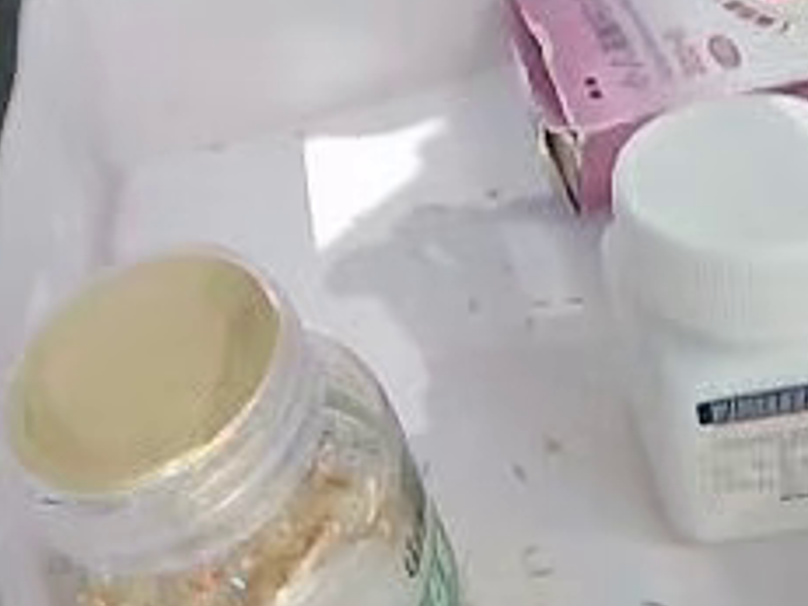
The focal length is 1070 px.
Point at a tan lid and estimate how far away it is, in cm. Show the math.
Pixel: (148, 373)
Opposite edges: (37, 477), (242, 271)
Size in pixels = √((242 − 37)² + (477 − 271)²) = 291 px
True size ≈ 3.4 cm
Distance = focal length × true size / size in pixels = 1070 × 3.4 / 291 = 12.5 cm
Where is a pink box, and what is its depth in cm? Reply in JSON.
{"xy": [788, 36], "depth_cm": 24.4}
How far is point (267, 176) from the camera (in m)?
0.28
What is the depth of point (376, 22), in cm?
29.0
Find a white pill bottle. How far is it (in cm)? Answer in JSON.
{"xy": [764, 317], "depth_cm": 15.2}
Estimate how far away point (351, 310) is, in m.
0.24
